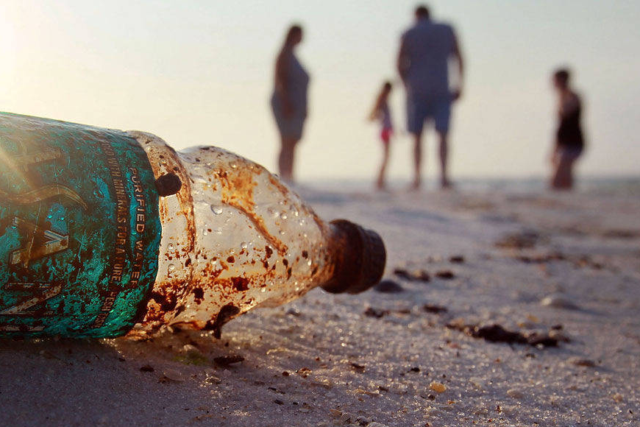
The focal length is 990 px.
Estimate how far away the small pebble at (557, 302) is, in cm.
54.0
